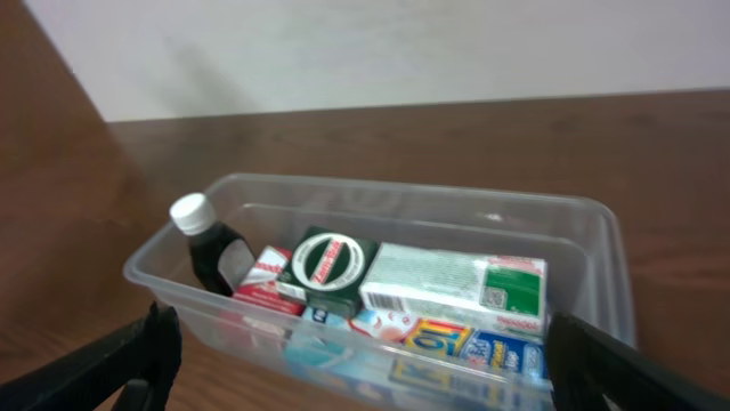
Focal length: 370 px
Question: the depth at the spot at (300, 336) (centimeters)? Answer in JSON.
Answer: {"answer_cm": 22.3}

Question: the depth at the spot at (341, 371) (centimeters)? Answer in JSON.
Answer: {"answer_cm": 24.2}

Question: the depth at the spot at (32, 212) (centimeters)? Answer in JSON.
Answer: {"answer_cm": 61.7}

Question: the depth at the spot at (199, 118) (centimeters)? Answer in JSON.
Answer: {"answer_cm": 82.1}

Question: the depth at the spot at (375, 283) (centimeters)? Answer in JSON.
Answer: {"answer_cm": 26.4}

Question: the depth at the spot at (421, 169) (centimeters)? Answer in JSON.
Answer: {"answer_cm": 47.3}

